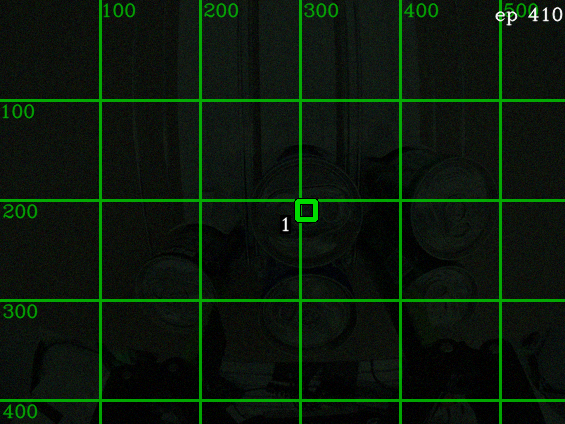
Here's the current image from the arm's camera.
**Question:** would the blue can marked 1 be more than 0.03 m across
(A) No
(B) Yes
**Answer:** B

